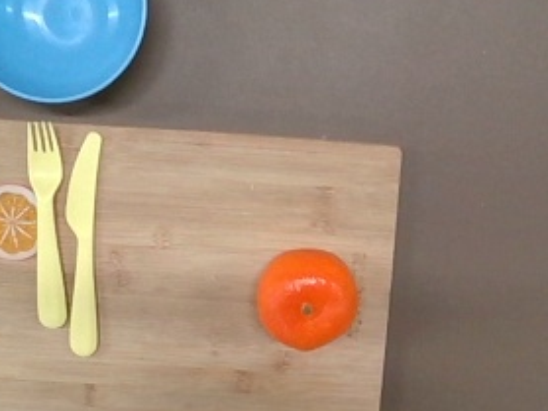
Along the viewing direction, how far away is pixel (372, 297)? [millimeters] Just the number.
591
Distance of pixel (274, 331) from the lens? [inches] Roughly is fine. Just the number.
21
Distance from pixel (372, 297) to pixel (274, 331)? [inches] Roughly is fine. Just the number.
4
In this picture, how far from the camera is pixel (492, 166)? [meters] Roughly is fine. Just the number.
0.59
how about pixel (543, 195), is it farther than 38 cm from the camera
Yes
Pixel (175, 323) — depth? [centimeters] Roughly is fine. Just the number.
59
